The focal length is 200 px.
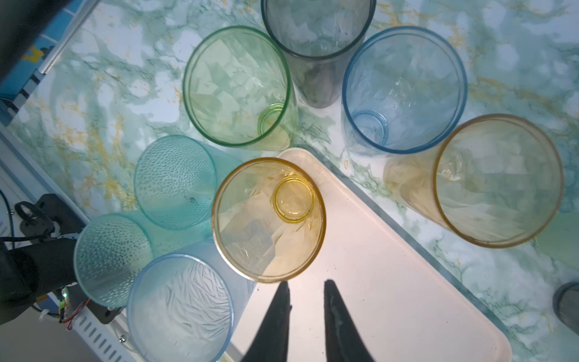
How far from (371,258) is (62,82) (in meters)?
0.53

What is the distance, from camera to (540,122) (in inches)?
10.59

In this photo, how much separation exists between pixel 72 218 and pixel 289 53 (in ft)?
1.31

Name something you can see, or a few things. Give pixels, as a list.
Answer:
- tall amber glass [270, 219]

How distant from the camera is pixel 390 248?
276 mm

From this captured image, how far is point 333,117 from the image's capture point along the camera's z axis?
11.45 inches

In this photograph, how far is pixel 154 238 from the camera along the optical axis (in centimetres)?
18.5

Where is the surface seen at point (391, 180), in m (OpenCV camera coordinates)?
(0.125, 0.005, 0.279)

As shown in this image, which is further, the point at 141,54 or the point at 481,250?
the point at 141,54

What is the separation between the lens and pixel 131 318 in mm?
149

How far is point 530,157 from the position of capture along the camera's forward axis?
0.14 m

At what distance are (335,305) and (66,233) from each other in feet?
1.39

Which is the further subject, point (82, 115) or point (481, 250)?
point (82, 115)

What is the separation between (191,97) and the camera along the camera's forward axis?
0.16 metres

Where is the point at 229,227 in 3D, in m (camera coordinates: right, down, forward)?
(-0.056, 0.037, 0.159)

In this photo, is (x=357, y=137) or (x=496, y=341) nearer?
(x=357, y=137)

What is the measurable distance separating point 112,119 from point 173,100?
0.324ft

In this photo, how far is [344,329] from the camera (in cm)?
6.6
